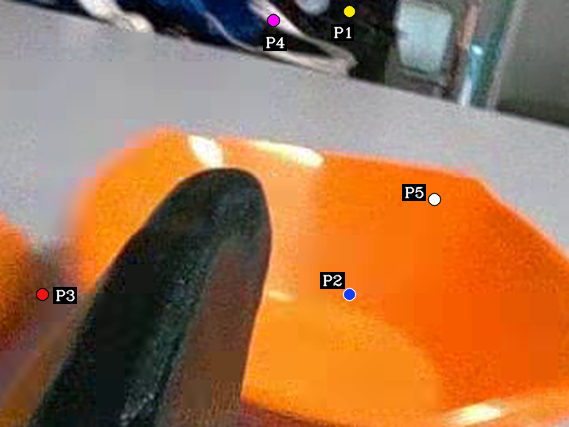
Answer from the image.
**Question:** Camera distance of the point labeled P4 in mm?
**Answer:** 874

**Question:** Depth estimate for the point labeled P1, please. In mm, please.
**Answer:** 996

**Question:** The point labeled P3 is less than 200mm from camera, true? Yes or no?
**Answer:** no

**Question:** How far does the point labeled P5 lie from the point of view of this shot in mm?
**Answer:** 315

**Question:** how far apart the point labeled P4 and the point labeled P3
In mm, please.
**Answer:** 651

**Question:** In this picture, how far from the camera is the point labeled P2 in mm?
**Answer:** 304

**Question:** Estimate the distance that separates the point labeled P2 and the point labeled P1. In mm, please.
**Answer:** 763

